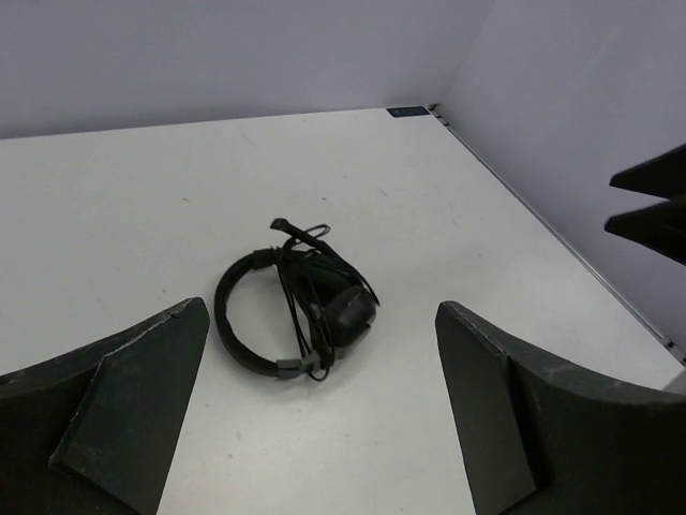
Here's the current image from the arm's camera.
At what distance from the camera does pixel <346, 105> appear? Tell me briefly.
In this image, the depth of pixel <346, 105> is roughly 84.8 cm.
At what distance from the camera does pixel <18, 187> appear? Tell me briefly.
In this image, the depth of pixel <18, 187> is roughly 52.2 cm.
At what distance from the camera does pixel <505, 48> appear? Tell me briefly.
In this image, the depth of pixel <505, 48> is roughly 83.5 cm.
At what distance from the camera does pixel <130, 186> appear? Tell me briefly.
In this image, the depth of pixel <130, 186> is roughly 57.1 cm.
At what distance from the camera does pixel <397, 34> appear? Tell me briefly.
In this image, the depth of pixel <397, 34> is roughly 77.4 cm.
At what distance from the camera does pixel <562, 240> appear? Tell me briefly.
In this image, the depth of pixel <562, 240> is roughly 79.2 cm.
